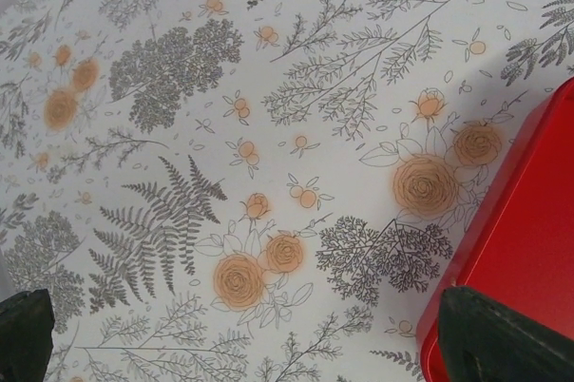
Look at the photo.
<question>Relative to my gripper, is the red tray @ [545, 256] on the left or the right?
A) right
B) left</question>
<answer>A</answer>
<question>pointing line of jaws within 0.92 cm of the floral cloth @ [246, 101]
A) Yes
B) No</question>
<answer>B</answer>
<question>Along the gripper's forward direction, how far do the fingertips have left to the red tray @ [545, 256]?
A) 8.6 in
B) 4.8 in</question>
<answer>B</answer>
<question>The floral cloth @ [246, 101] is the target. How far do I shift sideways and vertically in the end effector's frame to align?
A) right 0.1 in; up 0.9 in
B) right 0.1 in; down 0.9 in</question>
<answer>B</answer>
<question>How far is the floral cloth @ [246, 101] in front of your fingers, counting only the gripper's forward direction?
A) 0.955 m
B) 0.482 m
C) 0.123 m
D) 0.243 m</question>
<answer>D</answer>
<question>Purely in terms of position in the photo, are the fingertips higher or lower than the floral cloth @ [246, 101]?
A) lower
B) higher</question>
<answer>A</answer>
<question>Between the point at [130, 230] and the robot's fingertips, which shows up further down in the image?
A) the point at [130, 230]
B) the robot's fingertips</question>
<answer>B</answer>
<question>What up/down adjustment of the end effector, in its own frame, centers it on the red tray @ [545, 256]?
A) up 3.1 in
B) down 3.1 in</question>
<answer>B</answer>
